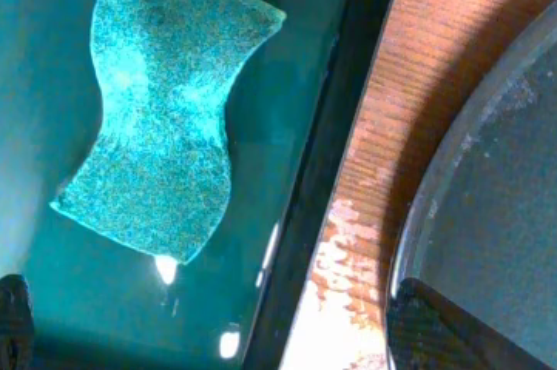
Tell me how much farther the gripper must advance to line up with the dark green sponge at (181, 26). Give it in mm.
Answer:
127 mm
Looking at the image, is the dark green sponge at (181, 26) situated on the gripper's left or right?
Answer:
Left
